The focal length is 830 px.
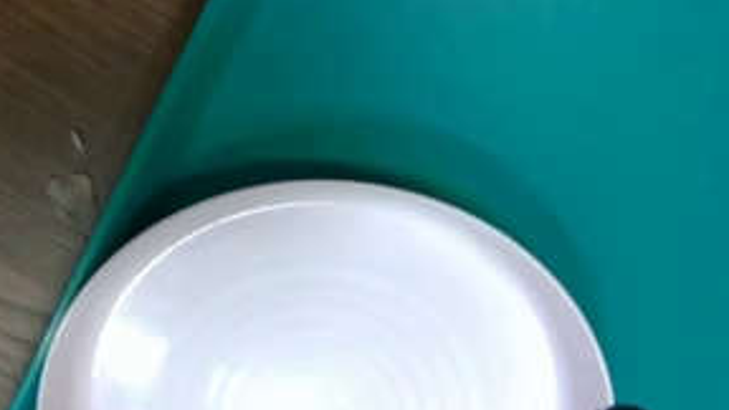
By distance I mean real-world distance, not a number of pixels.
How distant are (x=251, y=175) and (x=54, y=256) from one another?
74mm

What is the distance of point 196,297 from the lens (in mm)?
277

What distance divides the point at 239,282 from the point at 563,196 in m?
0.108

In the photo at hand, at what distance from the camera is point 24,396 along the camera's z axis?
0.911ft

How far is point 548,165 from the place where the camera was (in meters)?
0.277

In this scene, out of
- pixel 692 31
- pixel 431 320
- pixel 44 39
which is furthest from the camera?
pixel 431 320

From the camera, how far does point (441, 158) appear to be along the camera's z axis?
0.893 ft

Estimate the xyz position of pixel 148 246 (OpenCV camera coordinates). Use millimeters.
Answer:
(-70, 14, 259)

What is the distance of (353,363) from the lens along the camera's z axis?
29.2 centimetres

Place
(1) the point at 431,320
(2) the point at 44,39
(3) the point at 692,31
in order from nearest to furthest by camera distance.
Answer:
1. (2) the point at 44,39
2. (3) the point at 692,31
3. (1) the point at 431,320

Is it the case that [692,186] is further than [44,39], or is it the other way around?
[692,186]

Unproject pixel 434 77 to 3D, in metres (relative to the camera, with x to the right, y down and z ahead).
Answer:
(0.020, -0.040, 0.263)

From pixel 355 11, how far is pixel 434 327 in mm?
109

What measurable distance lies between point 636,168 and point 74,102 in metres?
0.180

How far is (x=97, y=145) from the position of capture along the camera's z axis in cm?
25.9

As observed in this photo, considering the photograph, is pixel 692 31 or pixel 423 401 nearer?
pixel 692 31

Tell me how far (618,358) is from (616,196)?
0.191 ft

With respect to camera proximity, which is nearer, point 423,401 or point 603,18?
point 603,18

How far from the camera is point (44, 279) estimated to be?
27.3cm

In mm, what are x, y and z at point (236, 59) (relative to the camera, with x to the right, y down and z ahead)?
(-40, -46, 254)

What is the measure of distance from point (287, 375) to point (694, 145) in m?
0.151

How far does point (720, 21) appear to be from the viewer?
0.875ft

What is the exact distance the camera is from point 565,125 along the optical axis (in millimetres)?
273
